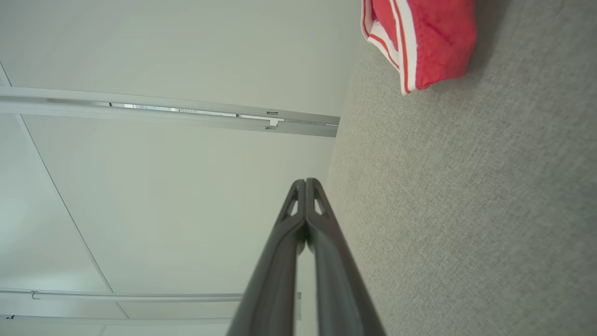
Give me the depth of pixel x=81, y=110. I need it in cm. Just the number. 62.5
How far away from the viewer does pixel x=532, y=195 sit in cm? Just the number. 11.3
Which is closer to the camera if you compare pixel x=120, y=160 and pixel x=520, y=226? pixel x=520, y=226
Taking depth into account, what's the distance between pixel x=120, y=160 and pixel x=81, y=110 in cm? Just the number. 17.0
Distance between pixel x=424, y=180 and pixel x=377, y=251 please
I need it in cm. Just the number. 10.0
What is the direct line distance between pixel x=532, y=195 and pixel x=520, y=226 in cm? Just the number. 1.8
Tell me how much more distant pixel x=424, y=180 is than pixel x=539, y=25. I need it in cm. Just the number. 7.6
